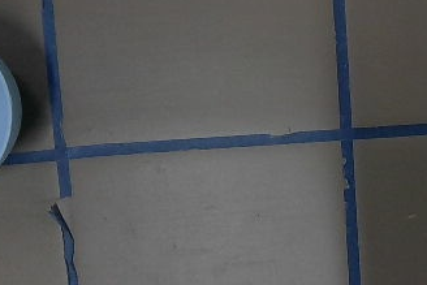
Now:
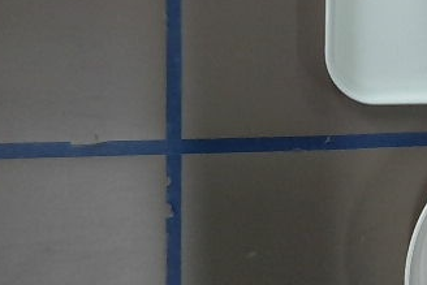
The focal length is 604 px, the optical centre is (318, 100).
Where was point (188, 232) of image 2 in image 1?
[360, 200]
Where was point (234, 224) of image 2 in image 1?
[396, 193]
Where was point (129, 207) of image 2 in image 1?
[315, 182]
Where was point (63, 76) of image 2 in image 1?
[262, 84]
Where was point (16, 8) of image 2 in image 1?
[227, 36]
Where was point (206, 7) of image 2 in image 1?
[365, 25]
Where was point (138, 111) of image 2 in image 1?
[318, 108]
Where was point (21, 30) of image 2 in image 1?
[231, 52]
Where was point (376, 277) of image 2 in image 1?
out of view
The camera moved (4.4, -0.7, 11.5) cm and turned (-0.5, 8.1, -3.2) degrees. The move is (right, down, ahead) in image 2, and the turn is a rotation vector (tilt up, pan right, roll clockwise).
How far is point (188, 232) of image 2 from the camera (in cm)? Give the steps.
Same point in image 1: (360, 200)
Lens distortion: small
Corrected for the turn = (360, 200) rotated by (0.5, -8.1, 3.2) degrees = (269, 194)
Parallax in x = 269 − 188 = 81 px
Pixels from centre = 269 − 318 = -49 px
Depth = (focal length × move right − pixels from centre × move ahead) ÷ parallax = (604 × 4.4 − (-49) × 11.5) ÷ 81 = (2657.6 − (-563.5)) ÷ 81 = 3221.1 ÷ 81 = 39.8 cm
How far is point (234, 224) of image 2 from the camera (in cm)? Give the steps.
Same point in image 1: (396, 193)
Lens distortion: small
Corrected for the turn = (396, 193) rotated by (0.5, -8.1, 3.2) degrees = (305, 189)
Parallax in x = 305 − 234 = 71 px
Pixels from centre = 305 − 318 = -13 px
Depth = (focal length × move right − pixels from centre × move ahead) ÷ parallax = (604 × 4.4 − (-13) × 11.5) ÷ 71 = (2657.6 − (-149.5)) ÷ 71 = 2807.1 ÷ 71 = 39.5 cm
